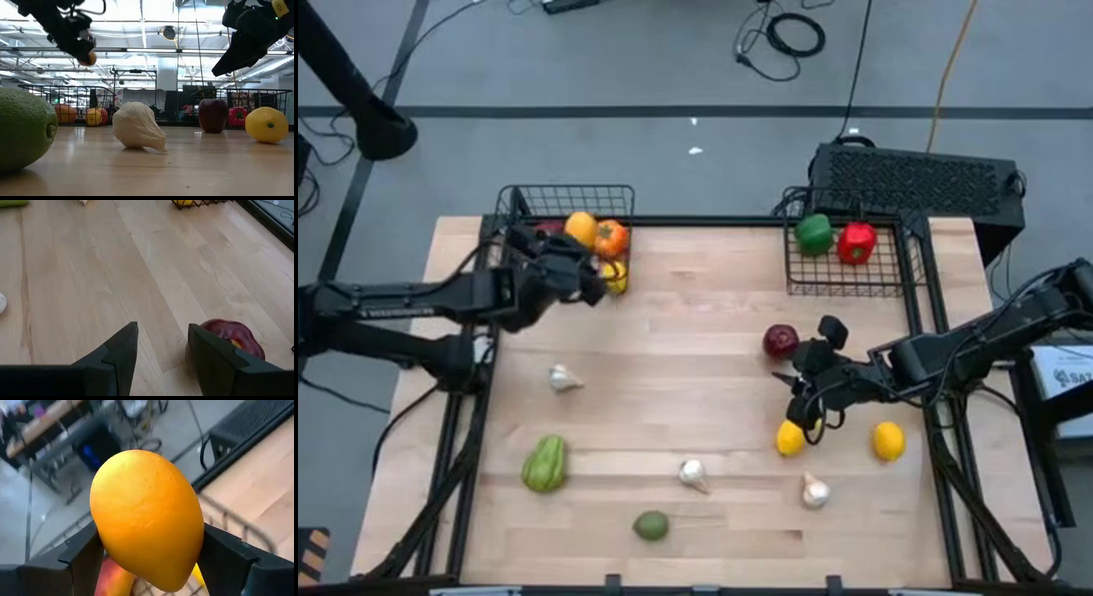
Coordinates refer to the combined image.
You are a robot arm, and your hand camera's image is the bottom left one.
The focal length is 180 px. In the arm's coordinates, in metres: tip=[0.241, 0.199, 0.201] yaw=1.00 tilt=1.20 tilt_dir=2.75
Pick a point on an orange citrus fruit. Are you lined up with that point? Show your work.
Orange citrus fruit: pixel (146, 518)
Where the gripper would land if it went straight down: (146, 530)
Error right in the picture ≈ 0.011 m
Error up in the picture ≈ -0.018 m, ignoring height (the point only appears above the landing spot because of the viewpoint)
Picture right, in the arm's axes = (cos(yaw), sin(yaw)) = (cos(1.00), sin(1.00)) = (0.540, 0.841)
Picture up, in the arm's axes = (-sin(yaw), cos(yaw)) = (-0.841, 0.540)
Move = error right × picture right + error up × picture up = 0.011 × (0.540, 0.841) + (-0.018) × (-0.841, 0.540) = (0.021, 0.000) m
New position = tip + move = (0.241, 0.199) + (0.021, 0.000) = (0.262, 0.199) m
Distance to move = √(0.021² + 0.000²) = 0.021 m
Lined up (within 0.02 m)? 0.021 ≥ 0.02, so no
